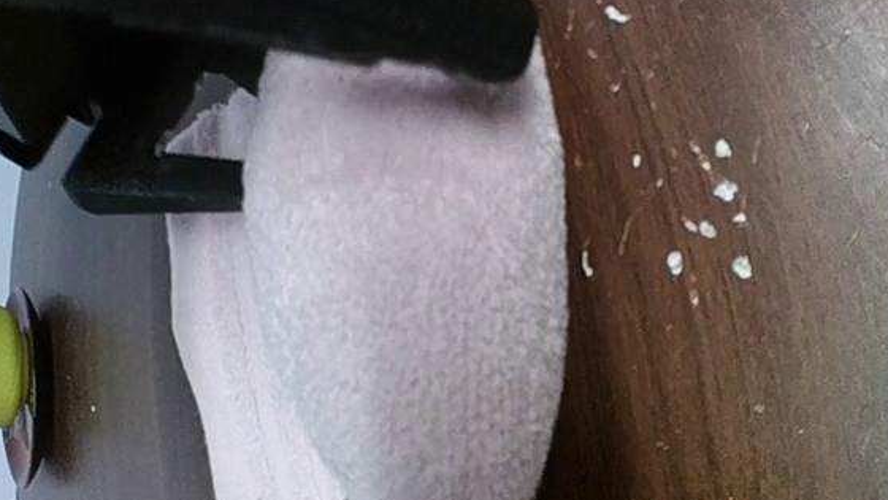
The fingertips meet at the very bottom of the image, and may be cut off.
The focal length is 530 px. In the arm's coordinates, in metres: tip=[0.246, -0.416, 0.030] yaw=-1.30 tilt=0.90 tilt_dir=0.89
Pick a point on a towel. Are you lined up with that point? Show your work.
Towel: at (373, 319)
Where the gripper would land if it went straight down: (490, 469)
Error right in the picture ≈ 0.016 m, ignoring height (the point only appears left of the landing spot because of the viewpoint)
Error up in the picture ≈ 0.031 m
Picture right, in the arm's axes = (cos(yaw), sin(yaw)) = (cos(-1.30), sin(-1.30)) = (0.267, -0.964)
Picture up, in the arm's axes = (-sin(yaw), cos(yaw)) = (0.964, 0.267)
Move = error right · picture right + error up · picture up = 0.016 · (0.267, -0.964) + 0.031 · (0.964, 0.267) = (0.034, -0.007) m
Target = tip + move = (0.246, -0.416) + (0.034, -0.007) = (0.280, -0.423) m
Length of the move = √(0.034² + (-0.007)²) = 0.035 m
Lined up (within 0.02 m)? 0.035 ≥ 0.02, so no
